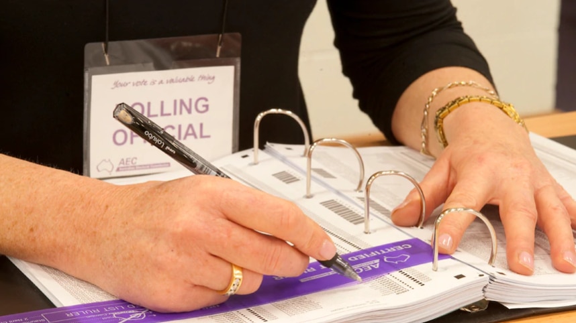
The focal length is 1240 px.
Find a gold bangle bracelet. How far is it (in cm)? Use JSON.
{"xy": [470, 100], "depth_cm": 75.7}
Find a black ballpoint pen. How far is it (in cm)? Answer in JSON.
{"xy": [196, 163], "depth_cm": 62.4}
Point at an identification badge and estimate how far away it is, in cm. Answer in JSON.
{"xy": [162, 99], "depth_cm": 76.9}
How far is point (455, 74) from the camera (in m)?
0.803
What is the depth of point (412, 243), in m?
0.639
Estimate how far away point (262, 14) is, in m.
0.824
